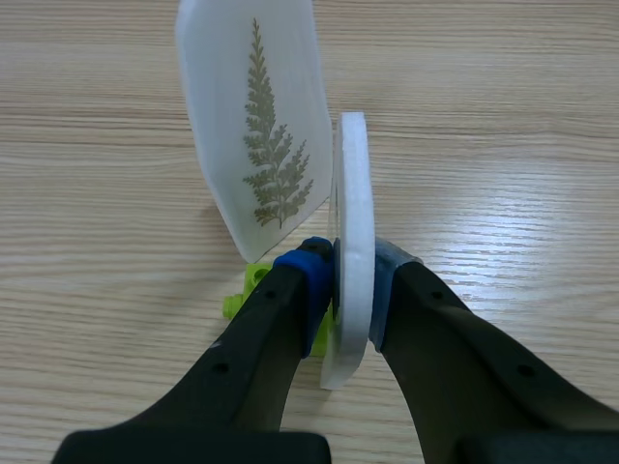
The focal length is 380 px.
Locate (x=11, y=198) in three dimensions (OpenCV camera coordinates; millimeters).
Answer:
(-158, -21, 196)

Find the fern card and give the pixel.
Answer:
[256,127]

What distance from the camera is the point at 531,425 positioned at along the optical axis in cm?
7.0

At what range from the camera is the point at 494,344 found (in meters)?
0.09

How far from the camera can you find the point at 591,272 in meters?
0.17

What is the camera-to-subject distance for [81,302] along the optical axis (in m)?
0.17

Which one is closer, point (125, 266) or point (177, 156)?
point (125, 266)

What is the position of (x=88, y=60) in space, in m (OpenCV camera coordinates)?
(-0.144, -0.115, 0.242)

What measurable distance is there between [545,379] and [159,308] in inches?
5.79

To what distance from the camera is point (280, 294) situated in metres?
0.11

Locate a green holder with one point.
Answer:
(250, 275)

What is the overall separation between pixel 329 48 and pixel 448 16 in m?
0.08

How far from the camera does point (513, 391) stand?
0.245ft

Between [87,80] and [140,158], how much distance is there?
0.254 feet

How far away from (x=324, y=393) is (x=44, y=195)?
17.4 cm

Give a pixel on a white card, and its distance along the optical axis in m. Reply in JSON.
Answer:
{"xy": [350, 222], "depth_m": 0.110}

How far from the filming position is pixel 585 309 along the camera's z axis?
0.16 m

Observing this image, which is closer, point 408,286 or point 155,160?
point 408,286

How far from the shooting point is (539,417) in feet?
0.23

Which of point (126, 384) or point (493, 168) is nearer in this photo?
point (126, 384)
